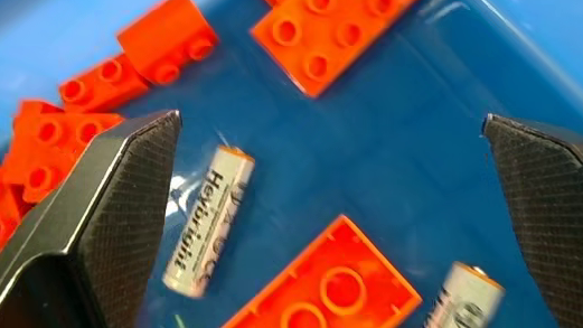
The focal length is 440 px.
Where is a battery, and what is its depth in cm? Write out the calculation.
Position in the image: (187, 275)
Edge pixels: (180, 292), (239, 150)
Span in the image = √((239 - 180)² + (292 - 150)²) = 154 px
Actual span ≈ 4.8 cm
Distance = focal length × actual span / span in the image = 440 × 4.8 / 154 = 13.7 cm
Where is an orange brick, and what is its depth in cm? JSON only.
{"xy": [316, 33], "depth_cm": 14.8}
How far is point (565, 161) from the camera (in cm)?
7.1
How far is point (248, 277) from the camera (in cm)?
13.9
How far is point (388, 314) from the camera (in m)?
0.124
